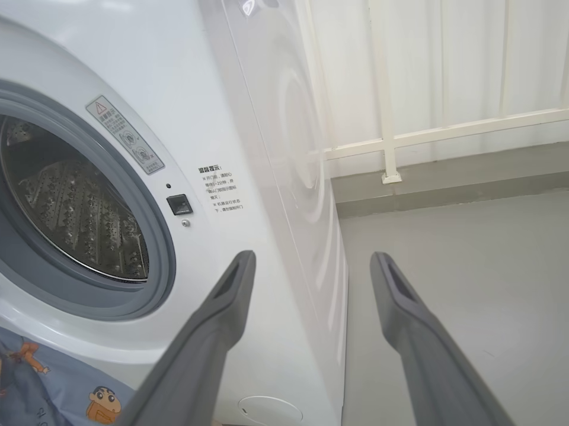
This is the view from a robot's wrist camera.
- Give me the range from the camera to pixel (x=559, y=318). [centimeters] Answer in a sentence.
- As far as I can tell, pixel (x=559, y=318) is 53.0 centimetres from the camera.
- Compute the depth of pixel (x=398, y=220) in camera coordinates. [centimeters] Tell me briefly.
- Pixel (x=398, y=220) lies at roughly 96.5 centimetres from the camera.
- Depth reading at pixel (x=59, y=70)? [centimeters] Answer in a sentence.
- From where the picture was taken, pixel (x=59, y=70) is about 25.5 centimetres away.
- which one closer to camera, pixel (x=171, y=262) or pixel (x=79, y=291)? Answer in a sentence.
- Of pixel (x=171, y=262) and pixel (x=79, y=291), the one in front from the camera's view is pixel (x=171, y=262).
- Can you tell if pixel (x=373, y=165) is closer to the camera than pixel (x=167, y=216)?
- No
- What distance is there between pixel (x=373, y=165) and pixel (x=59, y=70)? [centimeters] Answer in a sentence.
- In the real scene, pixel (x=373, y=165) and pixel (x=59, y=70) are separated by 100.1 centimetres, point to point.
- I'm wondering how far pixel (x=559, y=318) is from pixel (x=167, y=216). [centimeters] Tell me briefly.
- Pixel (x=167, y=216) and pixel (x=559, y=318) sit about 73.8 centimetres from each other.
